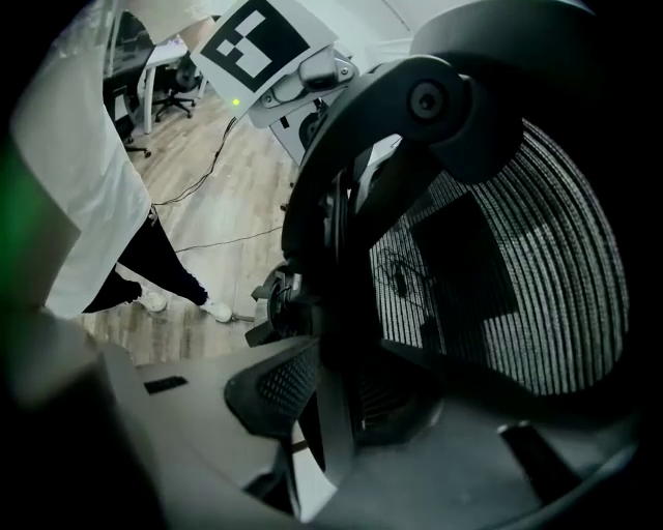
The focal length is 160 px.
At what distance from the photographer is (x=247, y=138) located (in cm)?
138.3

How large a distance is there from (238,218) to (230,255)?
0.30 m

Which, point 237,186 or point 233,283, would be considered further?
point 237,186

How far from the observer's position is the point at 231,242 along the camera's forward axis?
951 millimetres

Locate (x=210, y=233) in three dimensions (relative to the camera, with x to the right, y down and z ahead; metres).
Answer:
(-0.808, -0.194, 0.877)

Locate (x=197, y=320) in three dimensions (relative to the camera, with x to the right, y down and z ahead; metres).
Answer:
(-0.740, 0.317, 0.670)

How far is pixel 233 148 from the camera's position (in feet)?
4.00

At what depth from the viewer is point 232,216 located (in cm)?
101.5

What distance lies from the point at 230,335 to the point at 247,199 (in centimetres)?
102.4

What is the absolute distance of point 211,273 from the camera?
80.8 centimetres

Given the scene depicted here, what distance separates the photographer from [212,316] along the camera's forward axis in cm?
72.0

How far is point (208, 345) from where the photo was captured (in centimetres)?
65.7

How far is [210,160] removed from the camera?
1027 millimetres

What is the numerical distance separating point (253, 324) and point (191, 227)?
2.468 ft

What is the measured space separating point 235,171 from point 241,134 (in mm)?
720

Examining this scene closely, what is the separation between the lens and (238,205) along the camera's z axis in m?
1.08

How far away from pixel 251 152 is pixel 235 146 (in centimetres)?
17.9

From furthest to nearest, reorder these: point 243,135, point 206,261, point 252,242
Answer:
point 243,135 → point 252,242 → point 206,261

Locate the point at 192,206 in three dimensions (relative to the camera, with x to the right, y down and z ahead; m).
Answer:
(-0.978, -0.392, 0.839)

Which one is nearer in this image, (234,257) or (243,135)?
(234,257)

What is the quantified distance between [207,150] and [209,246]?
40.60 inches

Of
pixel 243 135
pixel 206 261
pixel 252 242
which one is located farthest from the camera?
pixel 243 135
